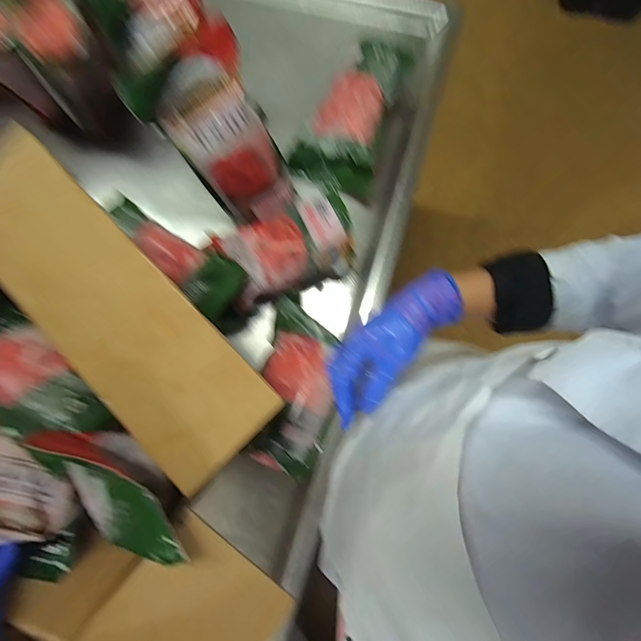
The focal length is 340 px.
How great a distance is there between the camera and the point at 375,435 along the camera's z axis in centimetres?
32.0

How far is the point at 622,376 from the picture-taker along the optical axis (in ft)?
0.537

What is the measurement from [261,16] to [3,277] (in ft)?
2.044

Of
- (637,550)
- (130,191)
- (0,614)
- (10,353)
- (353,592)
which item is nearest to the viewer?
(637,550)

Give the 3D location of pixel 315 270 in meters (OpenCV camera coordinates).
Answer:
(-0.007, -0.074, 0.506)

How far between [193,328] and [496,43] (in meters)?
1.625

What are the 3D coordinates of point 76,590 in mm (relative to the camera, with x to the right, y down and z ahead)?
(-243, 269, 340)

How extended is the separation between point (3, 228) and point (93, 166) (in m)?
0.307

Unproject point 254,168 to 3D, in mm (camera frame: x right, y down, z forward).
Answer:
(-91, -209, 467)

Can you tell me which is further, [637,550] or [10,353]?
[10,353]

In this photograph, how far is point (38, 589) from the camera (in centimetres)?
32.7

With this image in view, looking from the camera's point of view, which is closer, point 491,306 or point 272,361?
point 491,306

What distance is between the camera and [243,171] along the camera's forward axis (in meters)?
0.466

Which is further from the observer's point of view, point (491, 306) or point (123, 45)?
point (123, 45)

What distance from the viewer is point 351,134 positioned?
20.65 inches

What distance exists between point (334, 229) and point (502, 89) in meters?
1.400

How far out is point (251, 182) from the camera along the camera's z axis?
481 millimetres

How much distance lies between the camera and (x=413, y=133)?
577mm

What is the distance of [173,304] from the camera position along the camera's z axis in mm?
326

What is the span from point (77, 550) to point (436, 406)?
0.405 metres

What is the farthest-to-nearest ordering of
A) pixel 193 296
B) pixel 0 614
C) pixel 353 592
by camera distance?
pixel 193 296, pixel 0 614, pixel 353 592

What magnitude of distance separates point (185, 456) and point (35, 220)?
0.285 meters

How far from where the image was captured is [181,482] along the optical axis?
1.082 ft
